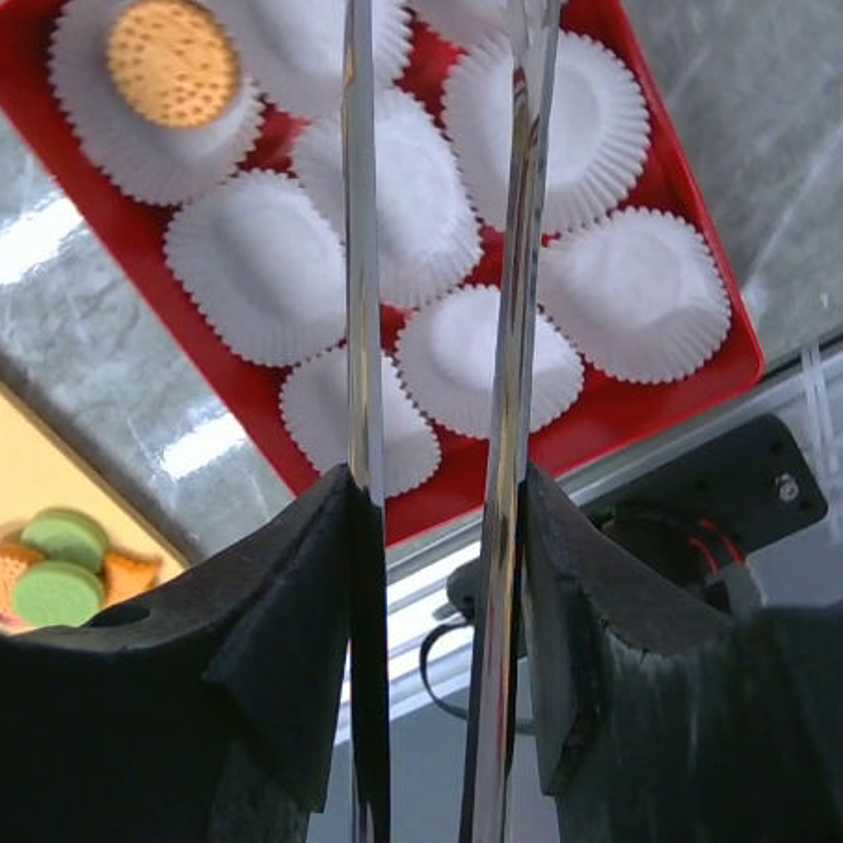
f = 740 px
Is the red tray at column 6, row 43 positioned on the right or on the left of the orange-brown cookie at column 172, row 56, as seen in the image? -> Left.
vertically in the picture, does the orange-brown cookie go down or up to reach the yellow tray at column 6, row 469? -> Down.
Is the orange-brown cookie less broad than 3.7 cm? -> No.
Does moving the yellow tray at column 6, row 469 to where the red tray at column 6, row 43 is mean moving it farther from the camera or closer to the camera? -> Closer.
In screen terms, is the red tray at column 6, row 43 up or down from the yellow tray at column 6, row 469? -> Up.
